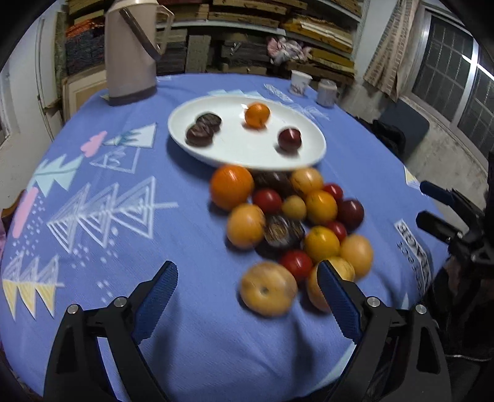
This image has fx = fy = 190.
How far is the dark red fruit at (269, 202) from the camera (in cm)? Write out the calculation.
True size ≈ 3.1 cm
Opposite edges: (257, 191), (279, 210)
Size in pixels = √((279 - 257)² + (210 - 191)²) = 29 px
Distance = focal length · true size / size in pixels = 190 · 3.1 / 29 = 20.3 cm
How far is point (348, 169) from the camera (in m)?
0.306
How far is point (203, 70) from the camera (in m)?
1.155
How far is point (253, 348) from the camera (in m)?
0.120
